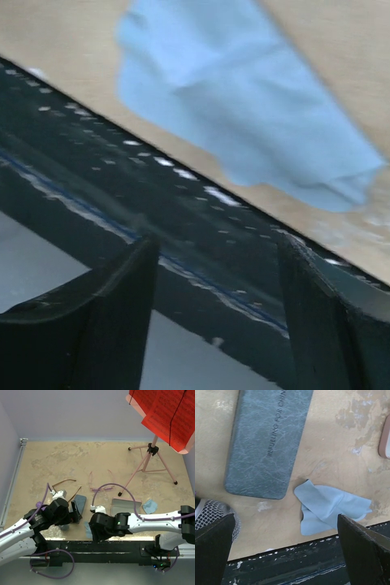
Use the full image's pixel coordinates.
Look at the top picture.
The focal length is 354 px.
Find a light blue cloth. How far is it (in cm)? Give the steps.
Pixel: (244, 97)
Edge pixels: (211, 153), (290, 43)
Size in pixels = √((290 - 211)² + (153 - 43)²) = 135 px
Actual size ≈ 6.4 cm
Depth = focal length × actual size / size in pixels = 354 × 6.4 / 135 = 16.8 cm
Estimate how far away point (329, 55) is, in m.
0.144
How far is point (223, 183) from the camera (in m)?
0.190
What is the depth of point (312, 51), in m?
0.145
